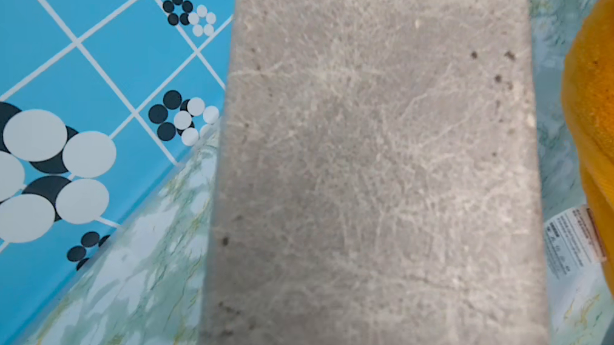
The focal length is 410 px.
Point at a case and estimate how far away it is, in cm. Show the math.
Position in the image: (378, 145)
Opposite edges: (214, 197), (540, 197)
Size in pixels = 540 - 214 = 326 px
Actual size ≈ 6.3 cm
Depth = focal length · actual size / size in pixels = 410 · 6.3 / 326 = 7.9 cm
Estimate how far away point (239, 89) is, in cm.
8.4
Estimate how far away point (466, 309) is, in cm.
7.4
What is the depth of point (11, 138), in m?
0.438
